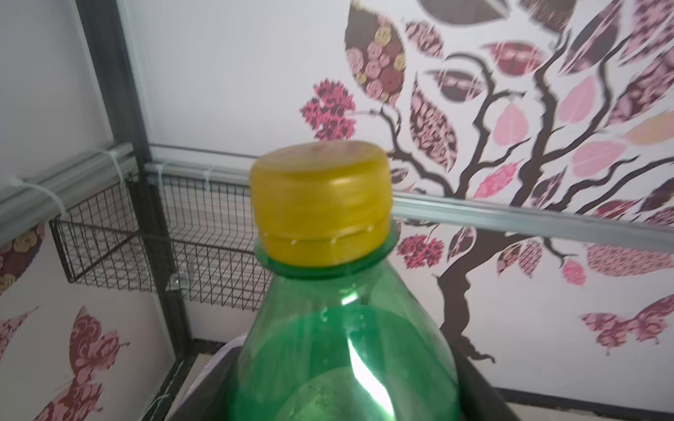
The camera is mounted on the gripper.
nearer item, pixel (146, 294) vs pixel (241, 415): pixel (241, 415)
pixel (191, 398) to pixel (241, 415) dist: 0.6 inches
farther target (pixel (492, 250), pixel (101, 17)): pixel (492, 250)
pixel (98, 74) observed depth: 14.9 inches
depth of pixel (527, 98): 15.0 inches
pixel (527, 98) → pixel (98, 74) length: 22.7 inches
